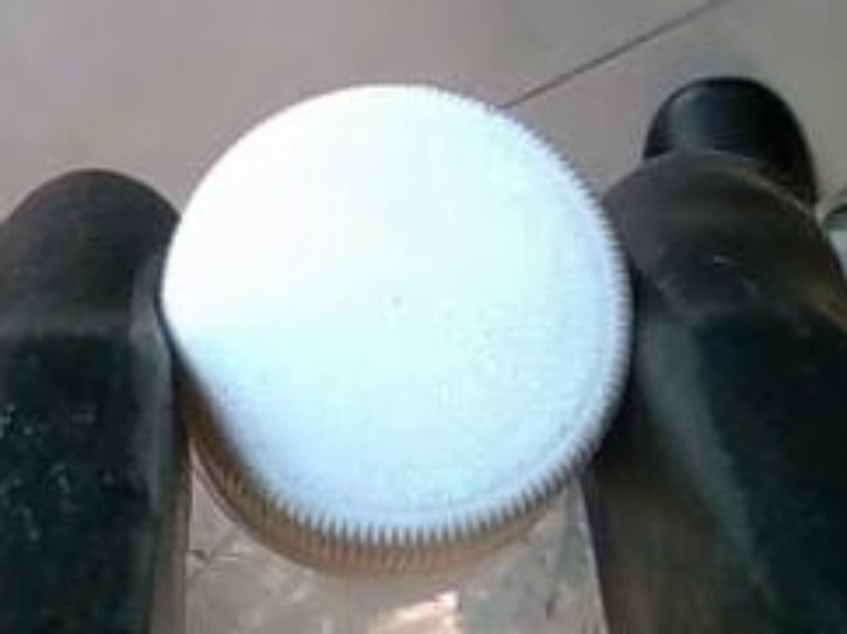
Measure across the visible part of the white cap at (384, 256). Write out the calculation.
True span ≈ 2.9 cm
Endpoints: (339, 92), (468, 557)
Apparent span = √((468 - 339)² + (557 - 92)²) = 483 px
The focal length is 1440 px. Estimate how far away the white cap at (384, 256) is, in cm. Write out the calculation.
Depth = focal length · true span / apparent span = 1440 · 2.9 / 483 = 8.6 cm
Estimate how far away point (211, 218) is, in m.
0.09
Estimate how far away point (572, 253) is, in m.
0.08
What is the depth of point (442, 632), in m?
0.11
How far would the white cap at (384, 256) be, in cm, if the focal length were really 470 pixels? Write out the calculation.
Depth = focal length · true span / apparent span = 470 · 2.9 / 483 = 2.8 cm
